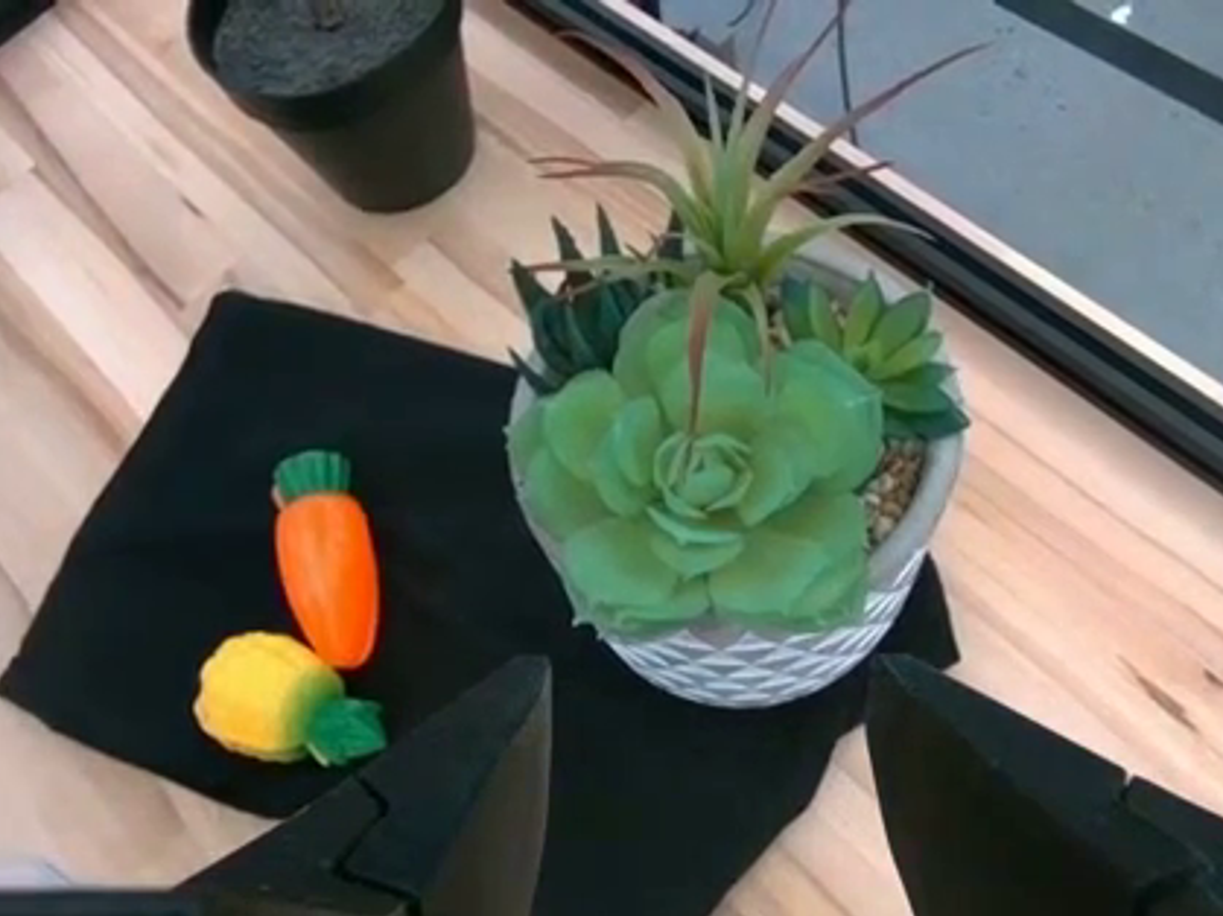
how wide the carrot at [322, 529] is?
About 3.9 cm
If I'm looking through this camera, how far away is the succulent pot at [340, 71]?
About 40.8 cm
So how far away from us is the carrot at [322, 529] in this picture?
About 39.1 cm
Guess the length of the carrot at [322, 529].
About 9.5 cm
